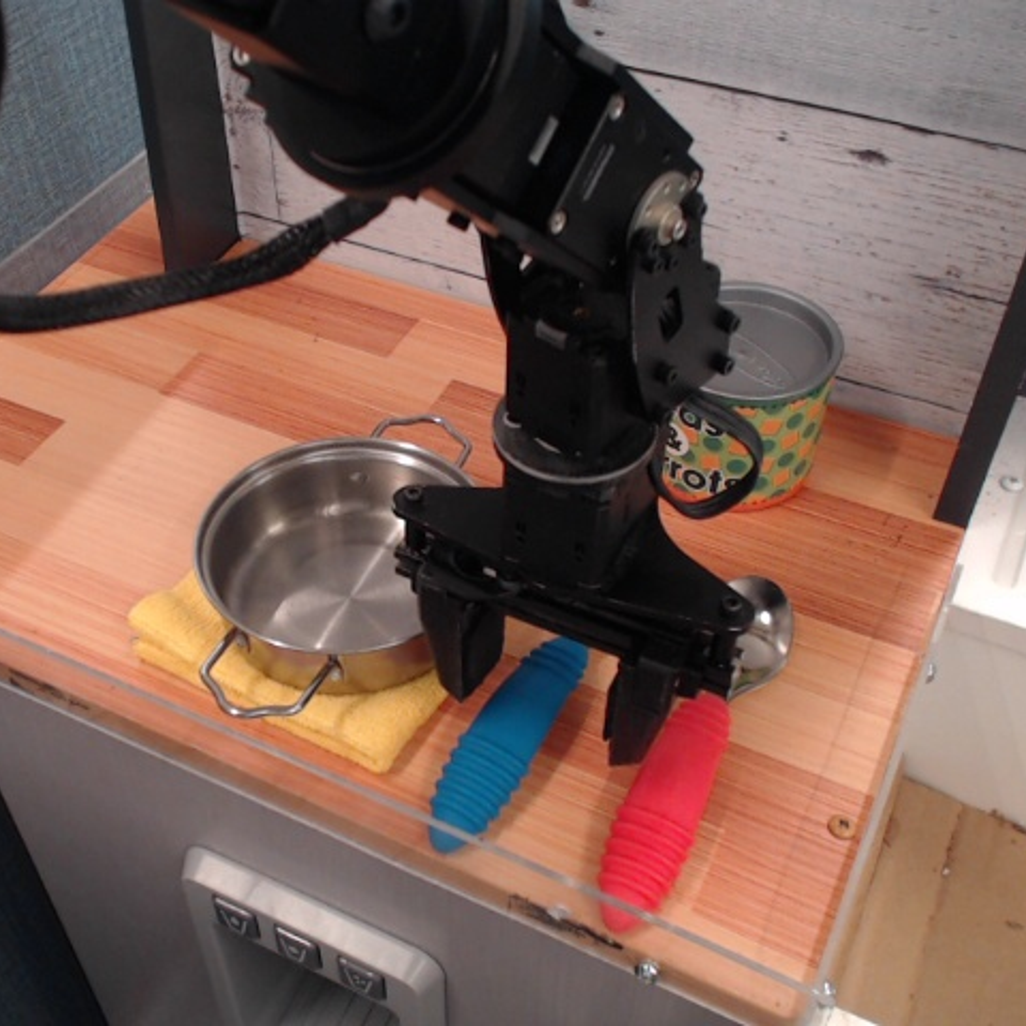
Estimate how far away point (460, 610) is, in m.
0.36
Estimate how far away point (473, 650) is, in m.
0.38
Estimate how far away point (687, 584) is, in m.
0.34
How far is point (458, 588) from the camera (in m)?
0.36
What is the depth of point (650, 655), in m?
0.34
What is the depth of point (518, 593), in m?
0.36
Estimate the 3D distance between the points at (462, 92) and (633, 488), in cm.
15.7
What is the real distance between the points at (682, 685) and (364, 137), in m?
0.20
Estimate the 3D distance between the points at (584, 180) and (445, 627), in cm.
16.4
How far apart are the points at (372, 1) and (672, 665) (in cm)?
20.4
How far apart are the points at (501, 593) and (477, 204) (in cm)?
15.5
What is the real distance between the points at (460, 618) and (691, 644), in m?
0.06
